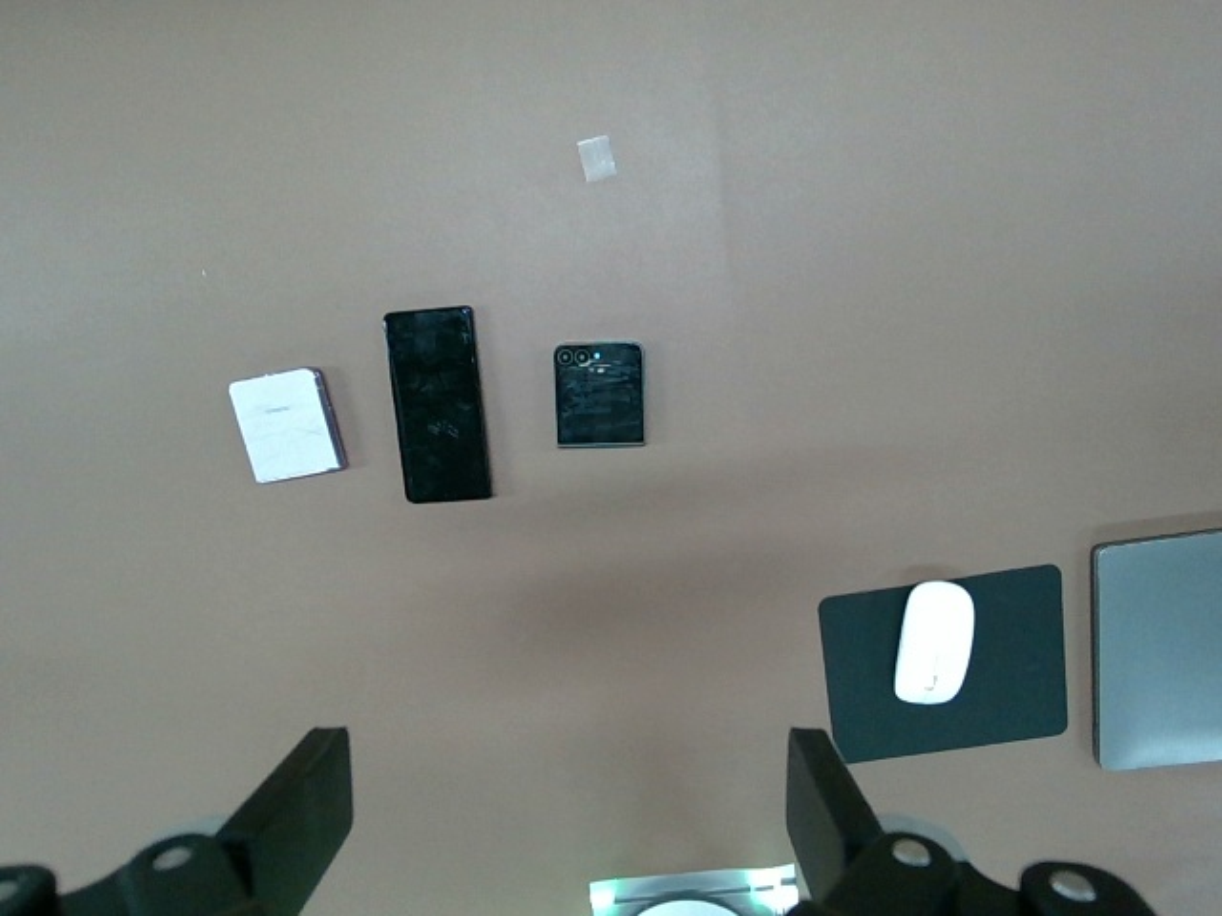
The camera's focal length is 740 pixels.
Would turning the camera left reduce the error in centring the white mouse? No
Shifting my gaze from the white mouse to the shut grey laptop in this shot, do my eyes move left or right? Right
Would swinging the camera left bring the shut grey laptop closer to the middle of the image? No
